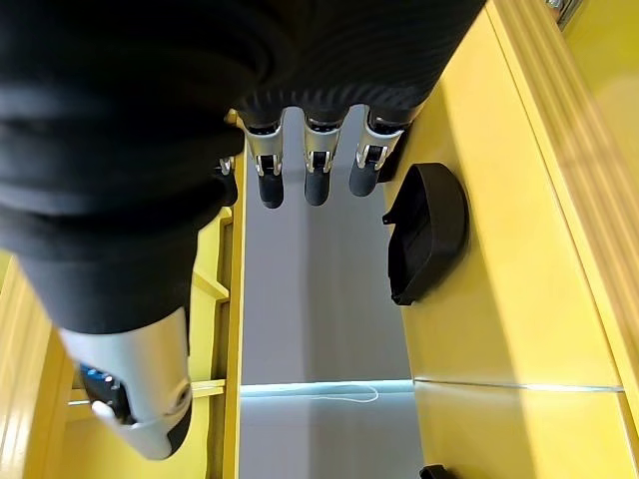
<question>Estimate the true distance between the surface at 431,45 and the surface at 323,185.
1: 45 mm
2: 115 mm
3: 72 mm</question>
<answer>2</answer>
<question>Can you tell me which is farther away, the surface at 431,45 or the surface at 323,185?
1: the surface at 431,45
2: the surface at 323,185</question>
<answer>2</answer>
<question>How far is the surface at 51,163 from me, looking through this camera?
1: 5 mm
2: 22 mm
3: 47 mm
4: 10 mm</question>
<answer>3</answer>
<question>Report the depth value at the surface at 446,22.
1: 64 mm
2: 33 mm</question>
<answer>1</answer>
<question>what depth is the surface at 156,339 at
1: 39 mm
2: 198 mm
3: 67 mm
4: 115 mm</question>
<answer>3</answer>
